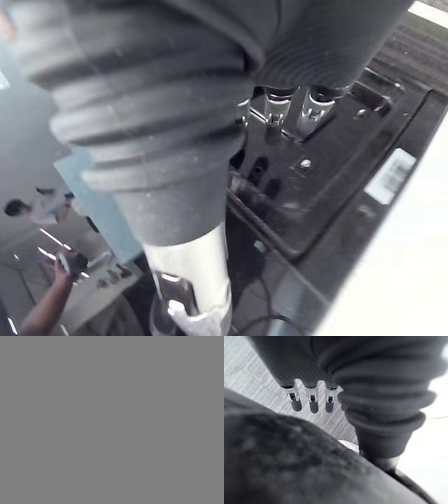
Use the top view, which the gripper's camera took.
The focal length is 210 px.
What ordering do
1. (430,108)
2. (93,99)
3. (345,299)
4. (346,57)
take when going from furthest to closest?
(430,108)
(345,299)
(346,57)
(93,99)

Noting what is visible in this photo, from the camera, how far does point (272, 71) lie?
6.5 cm

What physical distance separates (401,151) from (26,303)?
310 mm

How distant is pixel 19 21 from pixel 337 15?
2.55 inches

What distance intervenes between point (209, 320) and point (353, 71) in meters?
0.096

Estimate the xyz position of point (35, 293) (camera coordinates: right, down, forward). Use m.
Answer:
(-0.127, 0.081, 0.145)

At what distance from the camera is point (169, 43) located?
38mm

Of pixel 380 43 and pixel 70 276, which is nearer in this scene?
pixel 380 43

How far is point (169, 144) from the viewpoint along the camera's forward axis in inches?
1.85

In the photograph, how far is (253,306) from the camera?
0.124 meters

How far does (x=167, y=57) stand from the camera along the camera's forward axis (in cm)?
4.0

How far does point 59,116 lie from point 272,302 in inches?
5.30

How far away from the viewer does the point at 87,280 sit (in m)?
0.133

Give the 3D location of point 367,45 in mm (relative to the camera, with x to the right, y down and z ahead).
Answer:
(43, -38, 60)

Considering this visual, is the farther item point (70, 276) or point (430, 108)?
point (430, 108)

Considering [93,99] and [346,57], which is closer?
[93,99]

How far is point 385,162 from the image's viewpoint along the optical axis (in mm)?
174

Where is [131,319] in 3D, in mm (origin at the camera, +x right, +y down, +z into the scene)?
(-51, 83, 124)

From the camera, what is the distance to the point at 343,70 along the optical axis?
0.225 ft

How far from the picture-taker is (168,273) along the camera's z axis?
0.062 meters

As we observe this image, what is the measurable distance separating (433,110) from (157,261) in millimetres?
287

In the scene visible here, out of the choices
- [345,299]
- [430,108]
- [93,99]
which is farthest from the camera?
[430,108]
